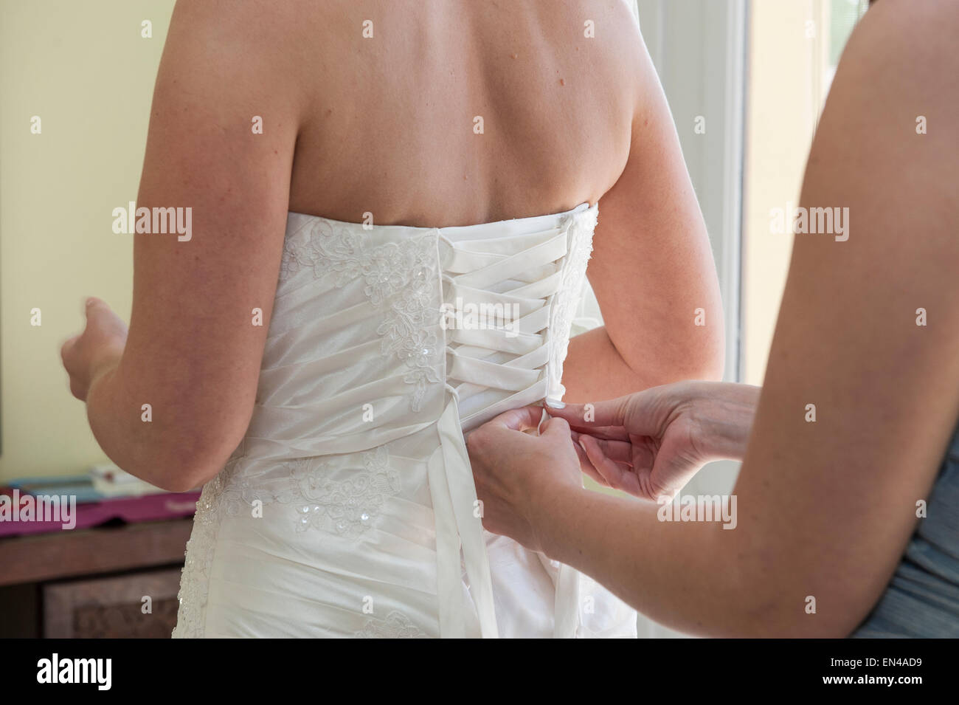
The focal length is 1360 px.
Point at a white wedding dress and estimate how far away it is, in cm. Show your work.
Pixel: (392, 442)
Opposite edges: (319, 634), (485, 224)
Size in pixels = √((485 - 319)² + (634 - 224)²) = 442 px
Actual size ≈ 37.0 cm
Distance from the camera = focal length × actual size / size in pixels = 1360 × 37.0 / 442 = 113.8 cm
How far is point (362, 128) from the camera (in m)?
1.066
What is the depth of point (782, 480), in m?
0.864
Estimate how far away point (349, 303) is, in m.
1.125
